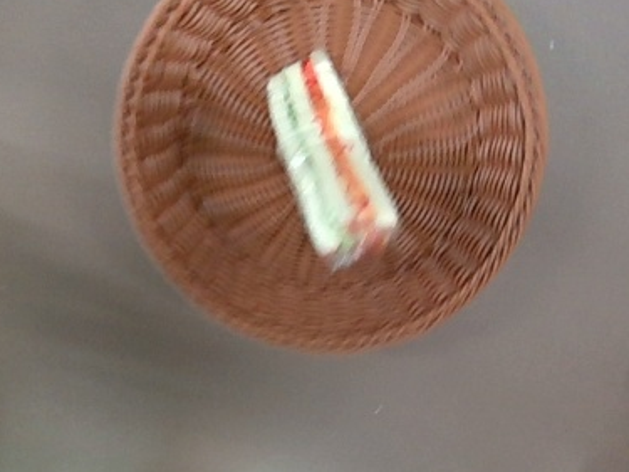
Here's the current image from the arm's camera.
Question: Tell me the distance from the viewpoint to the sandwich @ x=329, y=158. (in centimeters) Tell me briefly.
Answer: Somewhere near 41.2cm.

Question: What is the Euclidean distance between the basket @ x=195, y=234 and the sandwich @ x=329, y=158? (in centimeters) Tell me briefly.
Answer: 14.4cm or so.

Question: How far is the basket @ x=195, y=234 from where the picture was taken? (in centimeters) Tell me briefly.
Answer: Depth: 50.3cm.

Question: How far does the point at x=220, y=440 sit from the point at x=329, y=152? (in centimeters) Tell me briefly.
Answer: roughly 32.5cm

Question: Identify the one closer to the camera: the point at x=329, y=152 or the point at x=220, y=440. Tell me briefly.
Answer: Pretty sure it's the point at x=329, y=152.

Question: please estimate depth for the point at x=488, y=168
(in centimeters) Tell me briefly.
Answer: It's about 48.3cm away.

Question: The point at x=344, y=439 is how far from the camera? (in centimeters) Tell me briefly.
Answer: That's 59.3cm.

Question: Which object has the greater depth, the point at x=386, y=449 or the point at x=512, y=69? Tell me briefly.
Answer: The point at x=386, y=449 is farther.

